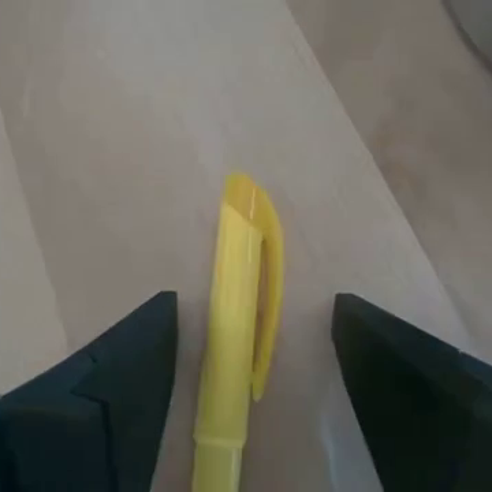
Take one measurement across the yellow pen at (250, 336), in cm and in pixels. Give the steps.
Real span ≈ 1.7 cm
Endpoints: (207, 331), (275, 339)
Span in the image = √((275 − 207)² + (339 − 331)²) = 68 px
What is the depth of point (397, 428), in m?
0.078
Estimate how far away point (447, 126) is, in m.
0.123
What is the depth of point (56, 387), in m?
0.061
